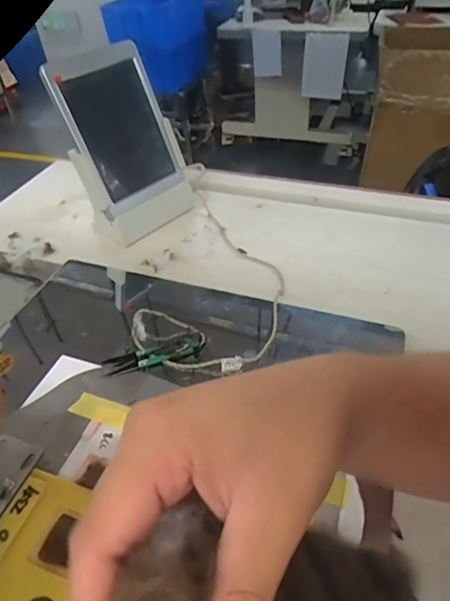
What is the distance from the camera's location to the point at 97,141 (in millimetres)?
584

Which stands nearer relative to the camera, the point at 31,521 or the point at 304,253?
the point at 31,521

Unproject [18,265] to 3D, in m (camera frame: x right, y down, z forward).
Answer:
(-0.302, -0.051, 0.617)

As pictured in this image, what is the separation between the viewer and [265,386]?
0.610ft

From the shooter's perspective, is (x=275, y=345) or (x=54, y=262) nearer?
(x=275, y=345)

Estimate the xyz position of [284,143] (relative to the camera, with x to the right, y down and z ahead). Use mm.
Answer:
(375, -995, 2678)

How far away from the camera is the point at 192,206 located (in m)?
0.70

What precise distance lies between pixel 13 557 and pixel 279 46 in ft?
7.82

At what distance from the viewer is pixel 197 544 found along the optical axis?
15.8 centimetres

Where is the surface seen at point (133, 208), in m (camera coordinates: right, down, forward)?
(-0.138, -0.139, 0.636)

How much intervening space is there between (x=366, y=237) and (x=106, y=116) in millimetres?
409

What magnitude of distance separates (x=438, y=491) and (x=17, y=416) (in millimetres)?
379

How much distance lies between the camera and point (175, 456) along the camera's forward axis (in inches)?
6.06

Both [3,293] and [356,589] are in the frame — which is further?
[3,293]

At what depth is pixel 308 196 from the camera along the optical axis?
72.0 cm

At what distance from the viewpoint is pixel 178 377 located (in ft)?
1.48

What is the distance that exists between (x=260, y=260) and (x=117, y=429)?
0.31 meters

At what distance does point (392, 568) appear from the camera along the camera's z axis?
0.982 feet

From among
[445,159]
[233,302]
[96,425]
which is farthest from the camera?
[445,159]

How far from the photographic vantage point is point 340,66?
218.2 centimetres

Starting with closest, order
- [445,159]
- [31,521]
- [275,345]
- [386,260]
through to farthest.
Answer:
[31,521] < [275,345] < [386,260] < [445,159]

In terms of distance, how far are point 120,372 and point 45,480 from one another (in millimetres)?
128

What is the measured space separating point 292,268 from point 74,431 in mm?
343
